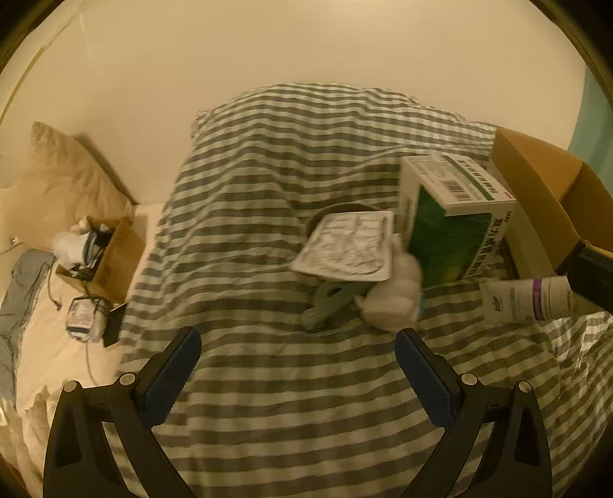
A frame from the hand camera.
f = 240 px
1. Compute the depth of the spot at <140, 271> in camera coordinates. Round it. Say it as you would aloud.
Forty-one centimetres
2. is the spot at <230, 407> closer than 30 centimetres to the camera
Yes
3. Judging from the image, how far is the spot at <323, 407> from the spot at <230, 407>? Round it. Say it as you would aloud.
Six centimetres
